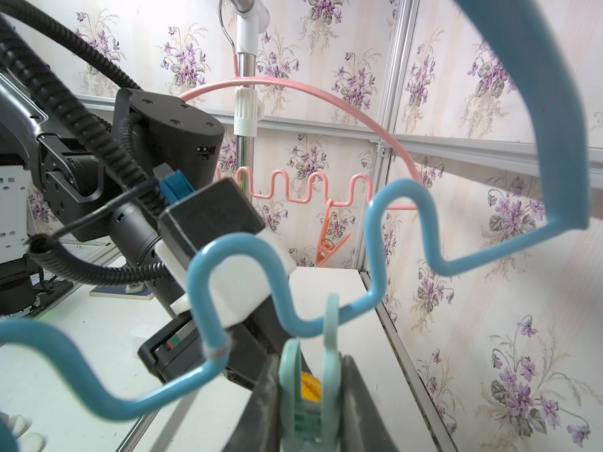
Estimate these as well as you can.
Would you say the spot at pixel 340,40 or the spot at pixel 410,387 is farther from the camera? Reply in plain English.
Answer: The more distant is the spot at pixel 340,40.
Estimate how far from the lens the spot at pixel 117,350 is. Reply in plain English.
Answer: Looks like 46.0 cm.
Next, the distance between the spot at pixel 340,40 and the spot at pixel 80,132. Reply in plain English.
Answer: The distance is about 72.4 cm.
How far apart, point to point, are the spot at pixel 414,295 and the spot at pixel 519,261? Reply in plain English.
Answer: The distance is about 24.4 cm.
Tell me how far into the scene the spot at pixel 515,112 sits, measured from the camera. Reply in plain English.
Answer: The camera is 34.2 cm from the spot at pixel 515,112.
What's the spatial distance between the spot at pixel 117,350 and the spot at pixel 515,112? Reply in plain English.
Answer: It comes to 72.5 cm.
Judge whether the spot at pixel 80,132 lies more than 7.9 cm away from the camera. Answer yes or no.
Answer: yes
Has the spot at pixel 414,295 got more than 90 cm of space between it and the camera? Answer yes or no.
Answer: no
